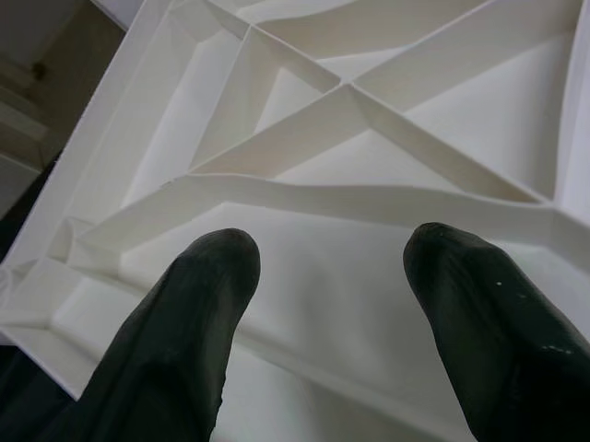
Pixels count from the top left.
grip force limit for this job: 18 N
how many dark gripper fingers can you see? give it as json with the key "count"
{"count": 2}

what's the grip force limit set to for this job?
the grip force limit is 18 N.

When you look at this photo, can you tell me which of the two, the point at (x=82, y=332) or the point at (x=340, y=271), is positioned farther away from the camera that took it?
The point at (x=82, y=332)

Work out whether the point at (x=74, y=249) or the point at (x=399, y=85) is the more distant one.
The point at (x=74, y=249)

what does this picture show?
a close-up of a white, plastic-looking piece divided into sections by thin raised walls, with two dark gripper fingers reaching in from the bottom.

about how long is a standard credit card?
about 8.6 cm

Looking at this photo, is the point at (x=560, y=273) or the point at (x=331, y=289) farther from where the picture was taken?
The point at (x=331, y=289)

